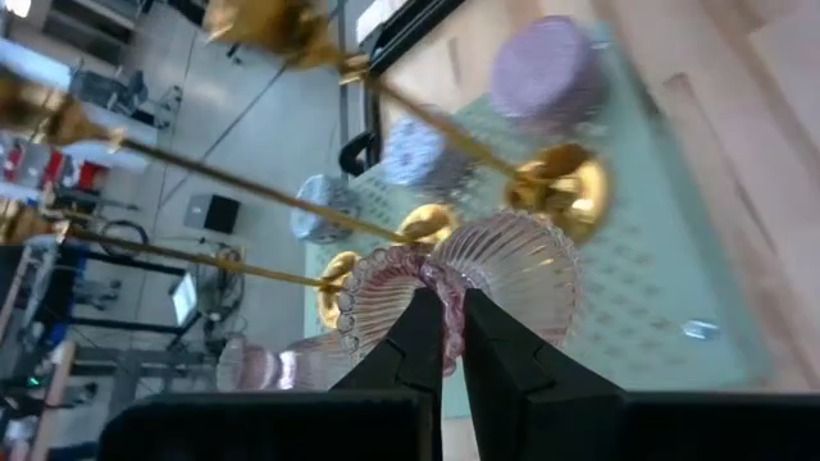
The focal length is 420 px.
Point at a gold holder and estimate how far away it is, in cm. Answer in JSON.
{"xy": [568, 168], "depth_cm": 23.2}
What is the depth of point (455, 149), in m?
0.27
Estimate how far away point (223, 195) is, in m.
3.37
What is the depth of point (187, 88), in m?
5.12
